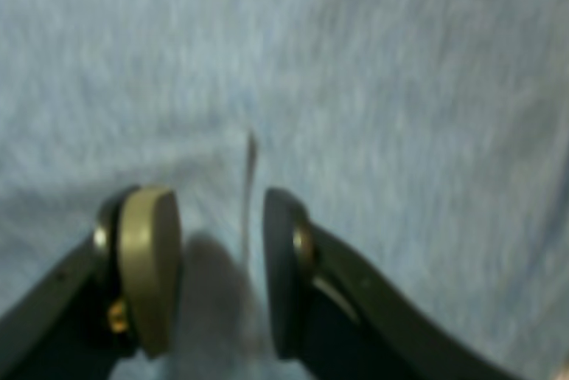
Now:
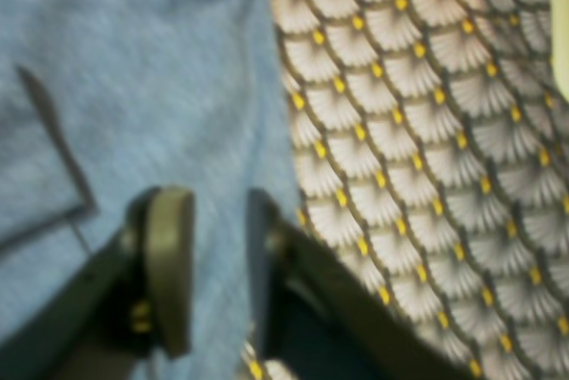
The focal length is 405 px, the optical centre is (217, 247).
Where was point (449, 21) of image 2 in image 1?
out of view
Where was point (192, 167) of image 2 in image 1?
[492, 174]
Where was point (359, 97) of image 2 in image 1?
out of view
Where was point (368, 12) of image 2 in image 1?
out of view
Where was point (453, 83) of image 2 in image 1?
out of view
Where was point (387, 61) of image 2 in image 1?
out of view
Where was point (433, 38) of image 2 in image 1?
out of view
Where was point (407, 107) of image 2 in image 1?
out of view
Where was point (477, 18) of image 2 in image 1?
out of view
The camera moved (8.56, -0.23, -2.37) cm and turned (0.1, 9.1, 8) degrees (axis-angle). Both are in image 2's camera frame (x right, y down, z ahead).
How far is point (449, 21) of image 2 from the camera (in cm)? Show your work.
In image 1: out of view, so can't triangulate
Depth by eye ≈ 23.4 cm
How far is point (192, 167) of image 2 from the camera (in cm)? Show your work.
In image 1: (492, 174)
Lens distortion: small
Corrected for the turn = (492, 174) rotated by (-0.1, -9.1, -8) degrees = (395, 151)
Shift in x = 395 - 192 = 203 px
Pixels from centre = 395 - 217 = 178 px
Depth = (focal length * move right - pixels from centre * move ahead) / shift = (405 * 8.56 - 178 * (-2.37)) / 203 = (3466.8 - (-421.86)) / 203 = 3888.66 / 203 = 19.2 cm
